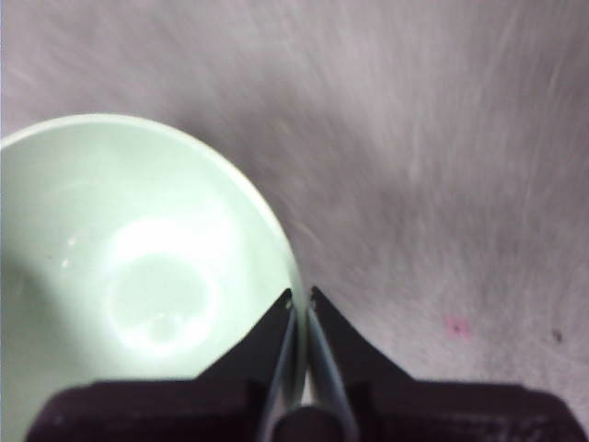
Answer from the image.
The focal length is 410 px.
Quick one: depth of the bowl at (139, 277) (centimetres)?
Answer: 17.8 centimetres
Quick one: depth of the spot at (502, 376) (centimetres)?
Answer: 17.0 centimetres
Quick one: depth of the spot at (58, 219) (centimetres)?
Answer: 16.1 centimetres
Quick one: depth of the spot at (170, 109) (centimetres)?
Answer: 23.4 centimetres
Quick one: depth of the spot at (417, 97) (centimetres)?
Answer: 19.6 centimetres
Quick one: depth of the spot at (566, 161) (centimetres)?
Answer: 17.4 centimetres
